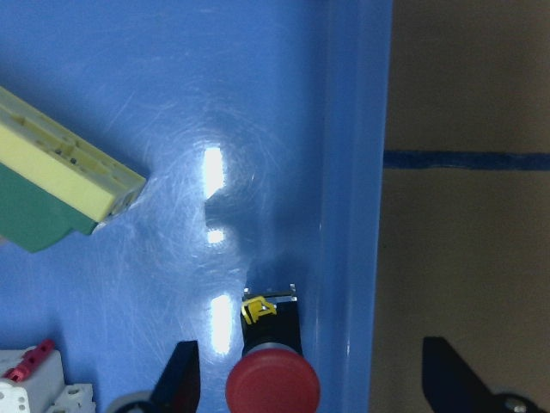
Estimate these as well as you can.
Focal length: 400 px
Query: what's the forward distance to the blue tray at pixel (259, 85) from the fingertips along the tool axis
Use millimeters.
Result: 60
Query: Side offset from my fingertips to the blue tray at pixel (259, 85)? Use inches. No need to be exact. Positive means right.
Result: -1
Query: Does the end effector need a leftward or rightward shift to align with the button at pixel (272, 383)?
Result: left
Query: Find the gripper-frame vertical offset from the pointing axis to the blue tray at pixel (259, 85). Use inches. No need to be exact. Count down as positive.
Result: -5
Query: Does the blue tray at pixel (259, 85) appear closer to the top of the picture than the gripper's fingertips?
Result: yes
